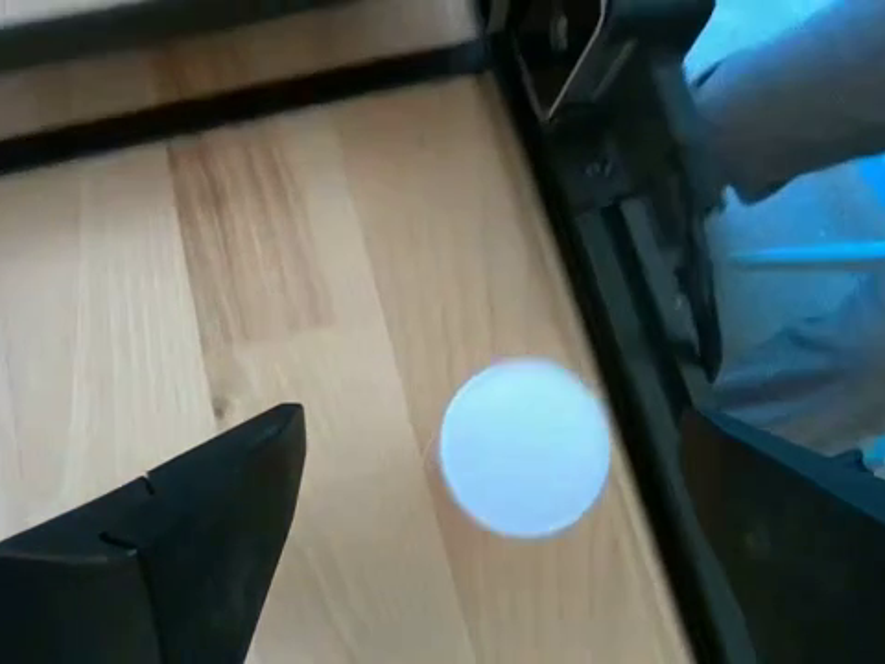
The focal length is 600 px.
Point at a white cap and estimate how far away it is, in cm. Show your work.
Position in the image: (524, 449)
Edge pixels: (437, 448), (611, 448)
Size in pixels = 611 − 437 = 174 px
Actual size ≈ 2.5 cm
Depth = focal length × actual size ÷ size in pixels = 600 × 2.5 ÷ 174 = 8.6 cm
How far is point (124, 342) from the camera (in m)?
0.151
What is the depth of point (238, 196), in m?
0.162
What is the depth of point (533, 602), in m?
0.140
